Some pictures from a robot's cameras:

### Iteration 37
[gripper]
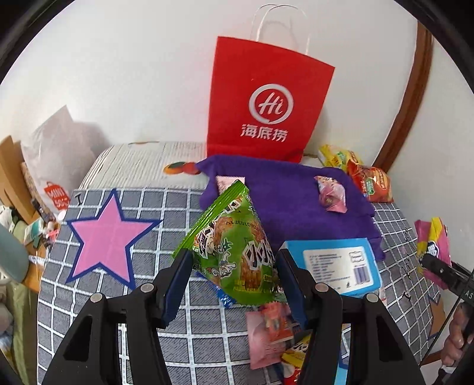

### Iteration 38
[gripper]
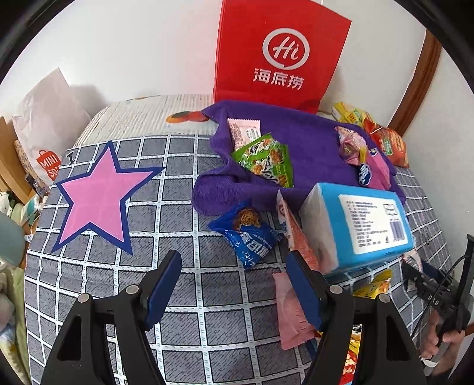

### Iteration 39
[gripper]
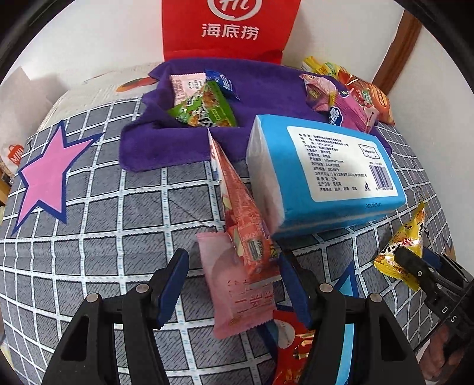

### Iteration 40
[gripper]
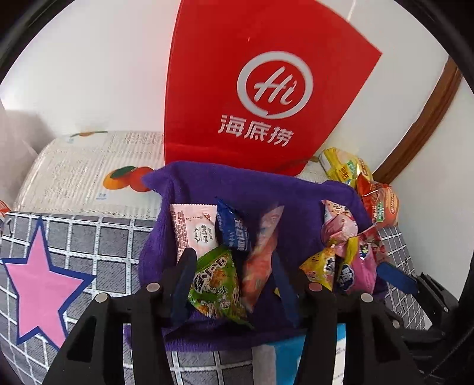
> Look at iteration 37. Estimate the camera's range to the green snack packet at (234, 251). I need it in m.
0.102 meters
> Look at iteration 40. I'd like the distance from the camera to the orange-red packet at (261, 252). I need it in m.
0.190 meters
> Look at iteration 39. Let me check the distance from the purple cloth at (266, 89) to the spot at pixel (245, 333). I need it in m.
0.318 meters
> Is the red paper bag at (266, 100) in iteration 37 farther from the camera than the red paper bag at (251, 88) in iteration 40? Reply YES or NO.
YES
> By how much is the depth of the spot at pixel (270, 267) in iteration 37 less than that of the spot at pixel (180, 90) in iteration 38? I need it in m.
0.251 meters
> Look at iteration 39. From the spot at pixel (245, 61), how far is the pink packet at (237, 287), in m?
0.327 meters
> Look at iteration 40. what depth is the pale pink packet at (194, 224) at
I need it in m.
0.187 meters
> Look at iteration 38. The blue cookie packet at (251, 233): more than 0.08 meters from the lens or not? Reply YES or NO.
YES
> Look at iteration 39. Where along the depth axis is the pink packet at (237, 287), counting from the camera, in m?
0.102 meters
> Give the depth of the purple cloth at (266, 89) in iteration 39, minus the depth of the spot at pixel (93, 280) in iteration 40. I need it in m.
0.110 meters
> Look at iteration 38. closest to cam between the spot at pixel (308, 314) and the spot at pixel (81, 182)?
the spot at pixel (308, 314)
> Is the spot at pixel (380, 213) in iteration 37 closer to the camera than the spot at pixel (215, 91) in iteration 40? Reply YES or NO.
NO
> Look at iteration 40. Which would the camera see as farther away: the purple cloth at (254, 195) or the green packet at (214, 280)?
the purple cloth
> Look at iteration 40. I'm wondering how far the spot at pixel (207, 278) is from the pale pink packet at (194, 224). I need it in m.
0.059 meters
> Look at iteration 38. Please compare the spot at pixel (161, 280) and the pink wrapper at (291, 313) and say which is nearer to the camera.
the spot at pixel (161, 280)
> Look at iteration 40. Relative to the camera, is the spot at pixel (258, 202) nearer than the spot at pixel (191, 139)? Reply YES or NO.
NO
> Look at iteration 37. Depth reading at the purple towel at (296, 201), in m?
0.347 meters
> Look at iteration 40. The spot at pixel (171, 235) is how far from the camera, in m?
0.174 meters
